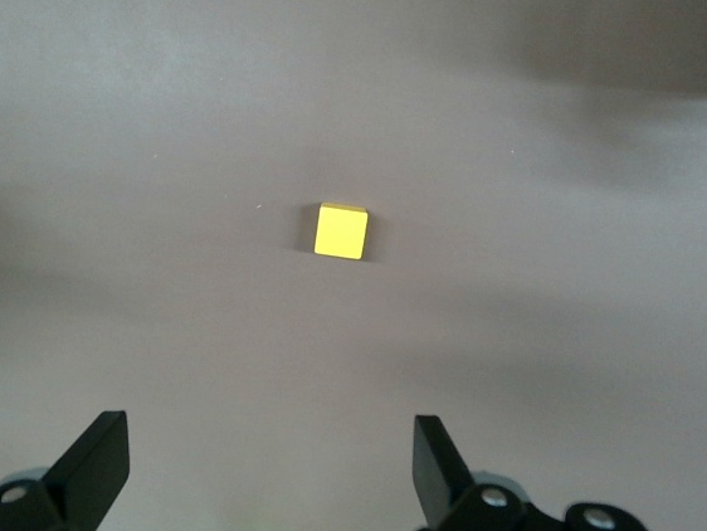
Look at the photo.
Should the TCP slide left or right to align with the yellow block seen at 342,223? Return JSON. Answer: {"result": "right"}
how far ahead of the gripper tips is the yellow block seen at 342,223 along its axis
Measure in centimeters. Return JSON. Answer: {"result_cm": 35.4}
